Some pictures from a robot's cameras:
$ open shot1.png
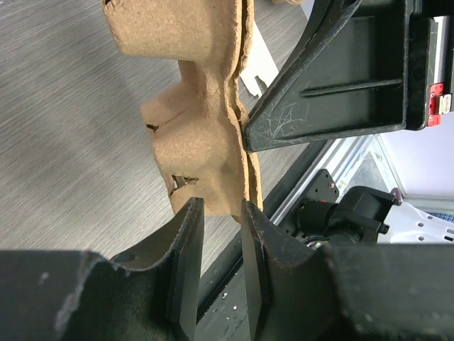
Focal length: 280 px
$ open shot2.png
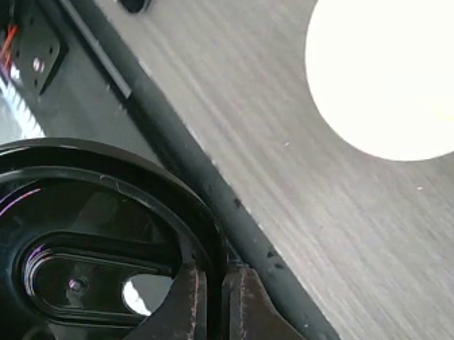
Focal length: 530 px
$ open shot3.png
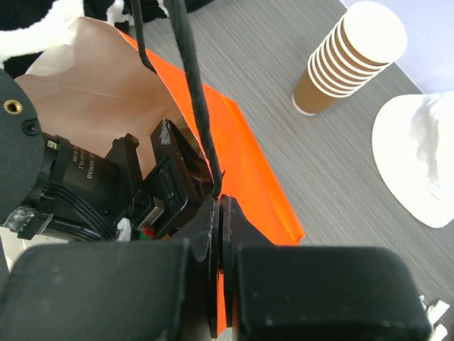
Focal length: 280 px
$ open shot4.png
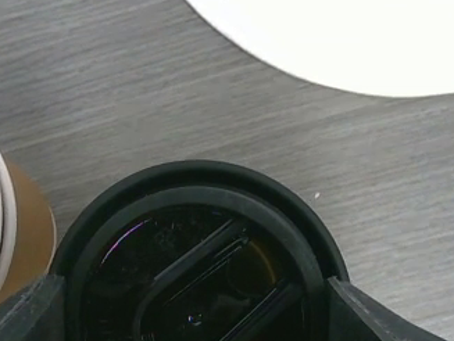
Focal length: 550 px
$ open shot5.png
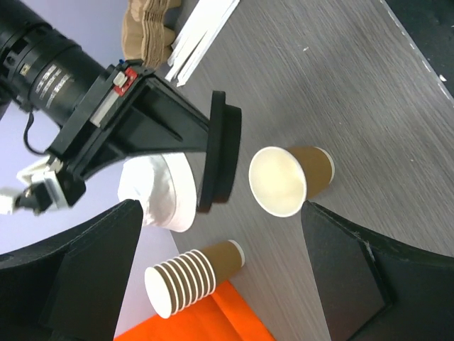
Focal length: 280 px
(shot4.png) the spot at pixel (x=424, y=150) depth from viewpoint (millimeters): 256
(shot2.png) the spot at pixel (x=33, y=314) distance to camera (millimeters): 151
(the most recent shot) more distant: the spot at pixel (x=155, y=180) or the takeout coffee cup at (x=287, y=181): spot at pixel (x=155, y=180)
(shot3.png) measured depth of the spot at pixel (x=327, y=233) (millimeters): 454
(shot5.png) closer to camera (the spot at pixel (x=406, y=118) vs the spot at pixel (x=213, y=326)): spot at pixel (x=406, y=118)
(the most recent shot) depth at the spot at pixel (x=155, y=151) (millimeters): 228
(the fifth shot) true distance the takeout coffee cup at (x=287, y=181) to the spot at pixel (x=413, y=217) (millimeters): 150
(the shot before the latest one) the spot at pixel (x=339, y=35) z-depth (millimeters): 251
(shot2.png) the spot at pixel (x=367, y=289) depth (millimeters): 330
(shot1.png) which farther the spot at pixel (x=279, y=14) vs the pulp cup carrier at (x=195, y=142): spot at pixel (x=279, y=14)
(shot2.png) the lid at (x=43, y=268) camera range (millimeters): 147
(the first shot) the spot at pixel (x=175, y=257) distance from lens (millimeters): 75
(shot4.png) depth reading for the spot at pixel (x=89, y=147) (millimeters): 254
